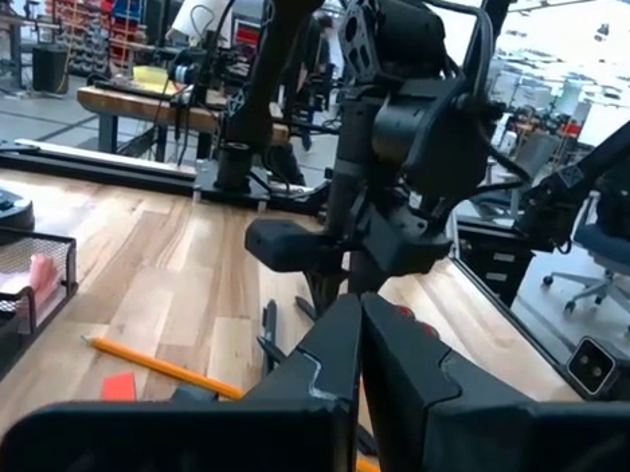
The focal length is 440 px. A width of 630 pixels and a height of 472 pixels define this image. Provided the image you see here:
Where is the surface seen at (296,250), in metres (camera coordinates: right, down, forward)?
(-0.015, 0.011, 0.344)

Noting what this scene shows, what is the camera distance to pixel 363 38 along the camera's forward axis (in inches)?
13.09

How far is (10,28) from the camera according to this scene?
4.464 m

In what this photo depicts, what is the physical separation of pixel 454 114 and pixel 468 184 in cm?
4.6

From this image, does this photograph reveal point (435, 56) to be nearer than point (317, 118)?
Yes

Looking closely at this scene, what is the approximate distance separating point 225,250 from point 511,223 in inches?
26.31

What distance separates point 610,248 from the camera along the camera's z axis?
2.567m

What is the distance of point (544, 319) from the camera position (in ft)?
8.810

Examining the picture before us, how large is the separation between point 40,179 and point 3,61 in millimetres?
5106

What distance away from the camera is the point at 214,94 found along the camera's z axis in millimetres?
1740

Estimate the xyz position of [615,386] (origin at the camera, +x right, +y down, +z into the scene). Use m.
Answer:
(0.284, 0.143, 0.397)

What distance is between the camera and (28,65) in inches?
182.15

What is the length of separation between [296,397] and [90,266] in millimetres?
468

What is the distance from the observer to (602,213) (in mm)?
2686

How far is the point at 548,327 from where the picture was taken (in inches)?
102.34

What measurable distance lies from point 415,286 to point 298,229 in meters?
0.285

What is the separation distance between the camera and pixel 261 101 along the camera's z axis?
0.660 metres

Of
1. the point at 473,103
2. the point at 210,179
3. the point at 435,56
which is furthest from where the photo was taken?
the point at 210,179

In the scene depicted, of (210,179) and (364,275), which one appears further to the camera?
(210,179)

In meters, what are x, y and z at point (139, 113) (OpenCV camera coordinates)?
(-0.644, -0.450, 1.613)

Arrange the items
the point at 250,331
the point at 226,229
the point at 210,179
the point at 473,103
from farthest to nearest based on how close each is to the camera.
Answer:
the point at 210,179 > the point at 226,229 > the point at 250,331 > the point at 473,103

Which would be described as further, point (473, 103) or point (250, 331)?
point (250, 331)

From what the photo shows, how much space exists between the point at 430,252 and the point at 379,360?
25.9 centimetres
